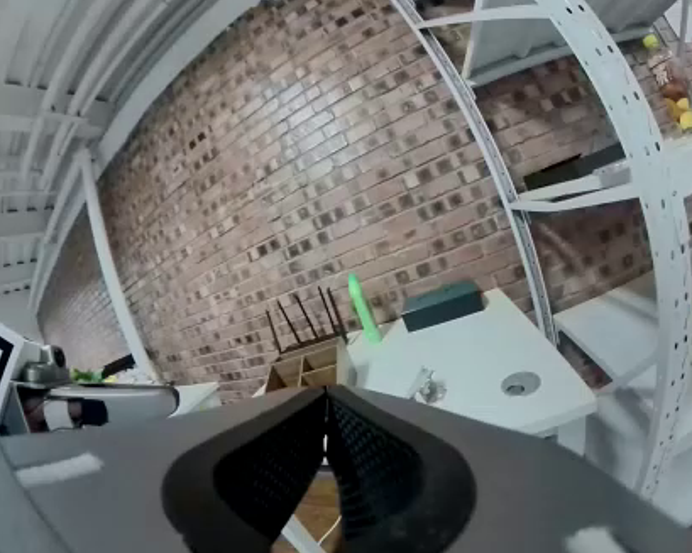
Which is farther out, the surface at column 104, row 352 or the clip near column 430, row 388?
Ranking the surface at column 104, row 352 and the clip near column 430, row 388 by depth, the farther comes out as the surface at column 104, row 352.
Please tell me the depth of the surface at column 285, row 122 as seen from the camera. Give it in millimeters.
The image puts the surface at column 285, row 122 at a depth of 907 millimeters.
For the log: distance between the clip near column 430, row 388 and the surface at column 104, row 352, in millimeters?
A straight line from the clip near column 430, row 388 to the surface at column 104, row 352 would be 3010 millimeters long.
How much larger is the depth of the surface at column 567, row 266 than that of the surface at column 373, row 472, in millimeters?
Relative to the camera, the surface at column 567, row 266 is deeper than the surface at column 373, row 472 by 651 millimeters.
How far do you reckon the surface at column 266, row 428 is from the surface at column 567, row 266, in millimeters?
The distance separating the surface at column 266, row 428 and the surface at column 567, row 266 is roughly 1016 millimeters.
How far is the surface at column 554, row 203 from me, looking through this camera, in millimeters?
Judging by eye, the surface at column 554, row 203 is 439 millimeters from the camera.
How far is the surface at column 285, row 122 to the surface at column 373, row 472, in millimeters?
Measured point to point, the surface at column 285, row 122 and the surface at column 373, row 472 are 1105 millimeters apart.
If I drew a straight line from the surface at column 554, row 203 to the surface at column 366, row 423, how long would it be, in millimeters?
Going straight from the surface at column 554, row 203 to the surface at column 366, row 423 covers 592 millimeters.
